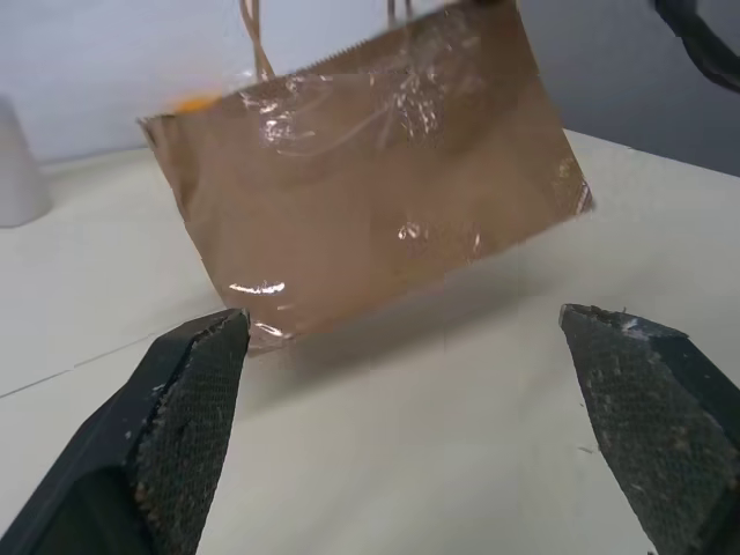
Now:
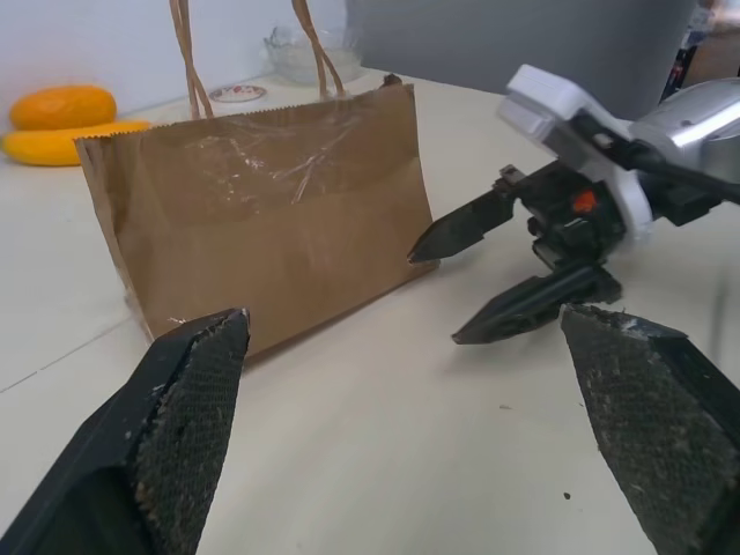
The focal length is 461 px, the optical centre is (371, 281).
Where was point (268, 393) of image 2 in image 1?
[351, 395]
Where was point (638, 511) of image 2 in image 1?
on the gripper
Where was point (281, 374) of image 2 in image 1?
[365, 379]
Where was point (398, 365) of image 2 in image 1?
[479, 393]
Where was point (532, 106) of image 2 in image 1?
moved
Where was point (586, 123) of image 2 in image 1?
moved
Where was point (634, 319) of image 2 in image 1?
on the gripper
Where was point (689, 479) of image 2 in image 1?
on the gripper
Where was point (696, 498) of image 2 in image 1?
on the gripper
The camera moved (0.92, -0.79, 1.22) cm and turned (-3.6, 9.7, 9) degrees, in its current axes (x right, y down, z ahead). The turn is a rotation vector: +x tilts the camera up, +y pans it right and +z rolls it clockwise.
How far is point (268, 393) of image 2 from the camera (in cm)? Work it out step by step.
Same point in image 1: (351, 395)
Lens distortion: small
With the camera's turn undone = (351, 395) rotated by (3.6, -9.7, -9) degrees = (289, 374)
Shift in x = 289 - 268 = 21 px
Pixels from centre = 289 - 371 = -82 px
Depth = (focal length × move right - pixels from centre × move ahead) / shift = (461 × 0.92 - (-82) × 1.22) / 21 = (424.12 - (-100.04)) / 21 = 524.16 / 21 = 25.0 cm
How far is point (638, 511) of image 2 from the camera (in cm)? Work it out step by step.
Same point in image 1: it moves with the camera, so can't triangulate
Depth ≈ 7.7 cm
